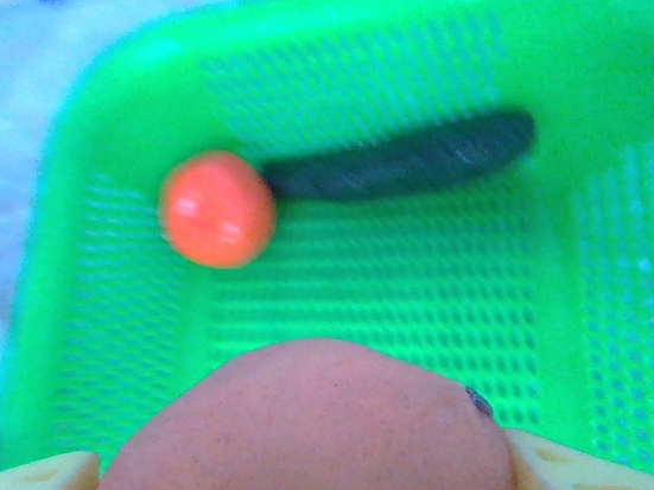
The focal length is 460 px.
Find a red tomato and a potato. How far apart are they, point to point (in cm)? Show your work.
Red tomato: at (218, 205), depth: about 23.2 cm
Potato: at (316, 455), depth: about 6.6 cm
Gap in the image plane: about 7.3 cm
Depth gap = 23.2 - 6.6 = 16.6 cm
Distance = sqrt(gap in the image plane^2 + depth gap^2) = sqrt(7.3^2 + 16.6^2) = 18.1 cm
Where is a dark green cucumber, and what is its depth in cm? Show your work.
Position in the image: (463, 150)
Opposite edges: (395, 137), (408, 191)
Apparent size = sqrt((408 - 395)^2 + (191 - 137)^2) = 56 px
Actual size: about 2.8 cm
Depth = focal length * actual size / apparent size = 460 * 2.8 / 56 = 23.0 cm
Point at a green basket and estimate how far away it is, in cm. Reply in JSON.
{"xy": [508, 282], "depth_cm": 23.0}
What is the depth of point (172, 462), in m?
0.067
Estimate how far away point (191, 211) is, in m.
0.233
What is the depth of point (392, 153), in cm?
23.0
